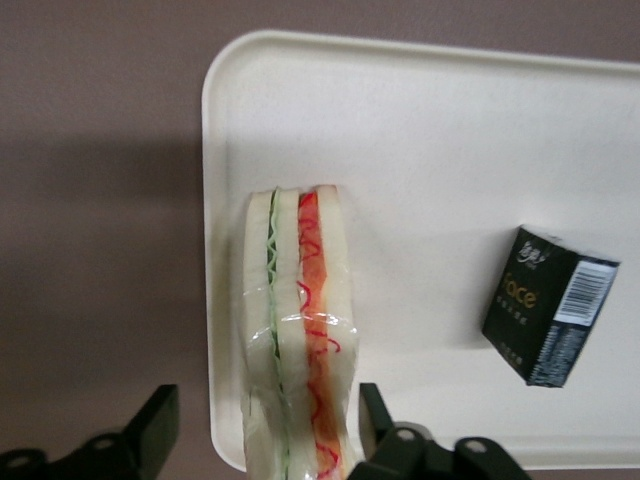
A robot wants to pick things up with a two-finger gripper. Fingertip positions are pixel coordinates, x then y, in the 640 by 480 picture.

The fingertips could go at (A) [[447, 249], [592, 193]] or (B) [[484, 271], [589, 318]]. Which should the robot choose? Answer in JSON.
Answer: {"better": "B", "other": "slips"}

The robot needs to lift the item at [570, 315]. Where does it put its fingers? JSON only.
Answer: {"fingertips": [[508, 370], [599, 244]]}

